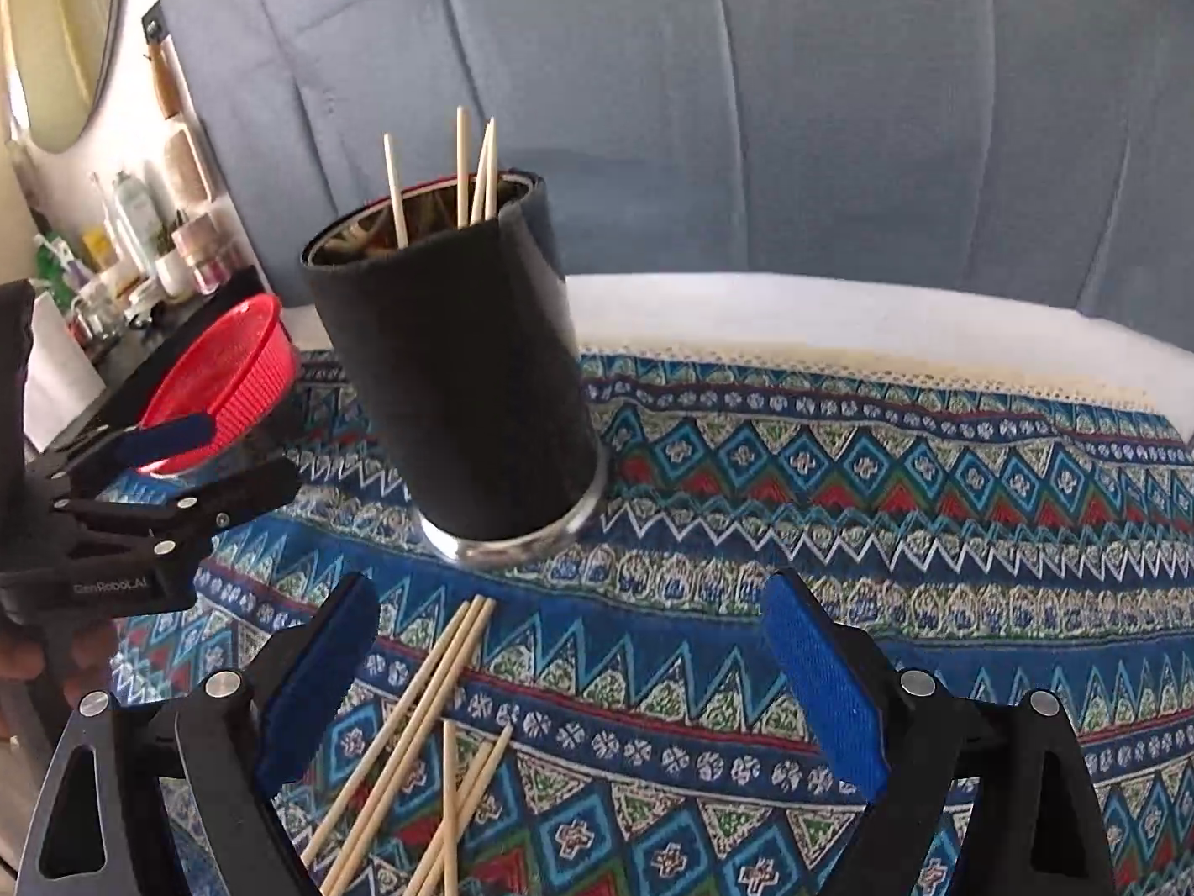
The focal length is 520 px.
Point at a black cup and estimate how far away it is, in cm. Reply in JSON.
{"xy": [449, 333], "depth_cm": 17.7}
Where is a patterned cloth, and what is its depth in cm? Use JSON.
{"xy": [665, 815], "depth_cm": 15.4}
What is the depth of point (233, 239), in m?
0.55
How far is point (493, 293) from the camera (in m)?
0.17
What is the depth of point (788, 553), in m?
0.23
